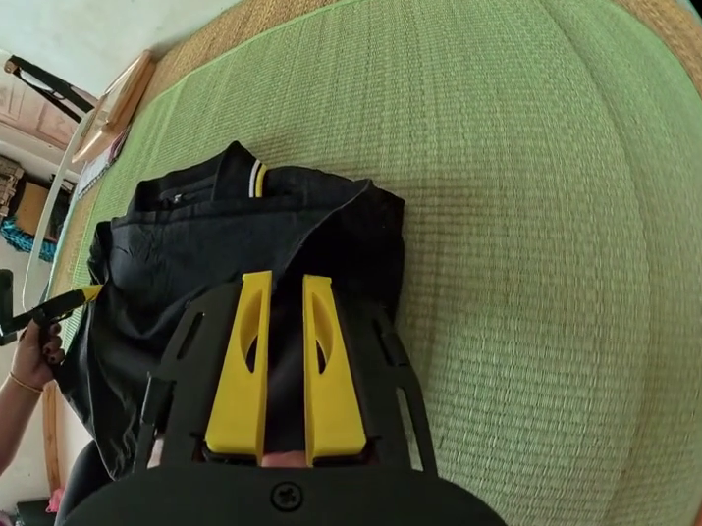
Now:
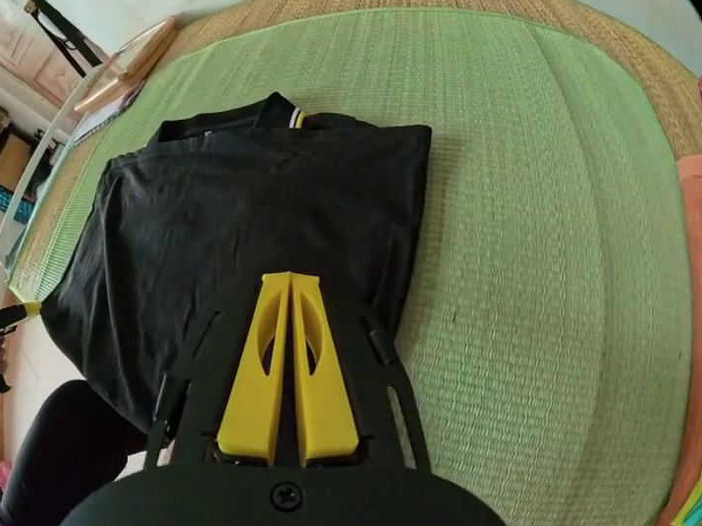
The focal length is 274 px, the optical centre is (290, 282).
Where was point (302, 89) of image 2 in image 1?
[267, 127]
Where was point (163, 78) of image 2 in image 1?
[144, 122]
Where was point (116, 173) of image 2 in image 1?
[105, 239]
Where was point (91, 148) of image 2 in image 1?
[92, 201]
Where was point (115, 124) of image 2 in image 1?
[108, 176]
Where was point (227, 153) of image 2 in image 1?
[192, 225]
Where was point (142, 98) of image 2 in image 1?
[128, 147]
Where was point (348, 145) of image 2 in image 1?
[312, 210]
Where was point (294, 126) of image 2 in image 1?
[253, 190]
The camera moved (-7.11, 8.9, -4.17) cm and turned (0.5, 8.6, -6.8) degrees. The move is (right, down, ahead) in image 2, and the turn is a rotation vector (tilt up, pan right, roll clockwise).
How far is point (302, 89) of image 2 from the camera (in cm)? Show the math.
Match in image 1: (267, 127)
Lens distortion: too large to triangulate
Depth by eye ≈ 35.1 cm
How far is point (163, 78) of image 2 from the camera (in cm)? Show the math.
Match in image 1: (144, 122)
Lens distortion: too large to triangulate
Depth by eye ≈ 56.7 cm
